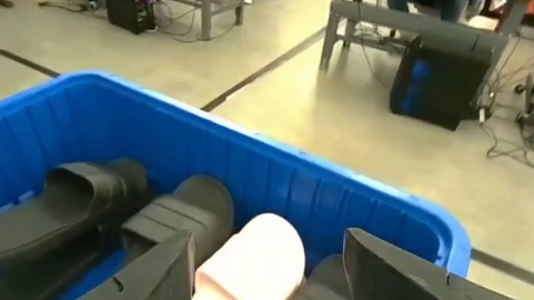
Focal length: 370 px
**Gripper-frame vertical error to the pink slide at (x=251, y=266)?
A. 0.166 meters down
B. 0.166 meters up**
A. 0.166 meters down

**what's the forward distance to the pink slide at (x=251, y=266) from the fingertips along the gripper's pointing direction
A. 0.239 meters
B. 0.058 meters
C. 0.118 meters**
A. 0.239 meters

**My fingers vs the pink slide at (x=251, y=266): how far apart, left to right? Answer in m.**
0.003 meters to the left.

